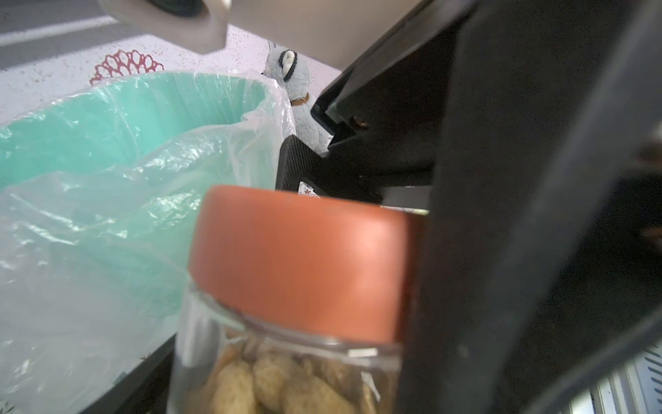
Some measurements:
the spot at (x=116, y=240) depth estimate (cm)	11.1
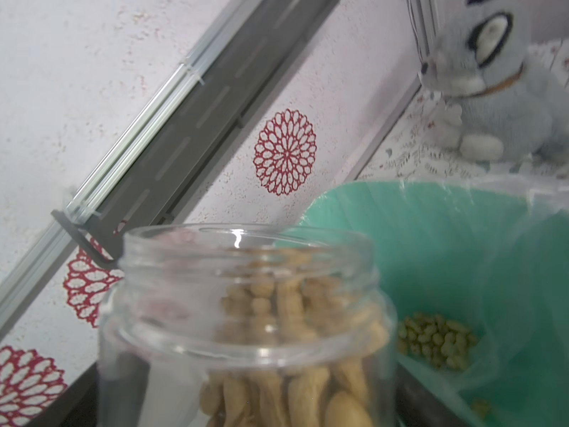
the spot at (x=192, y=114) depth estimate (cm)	33.3
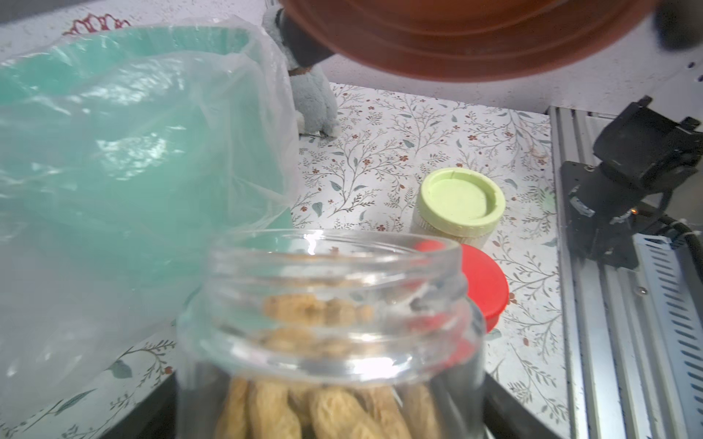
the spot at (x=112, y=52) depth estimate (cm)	24.2
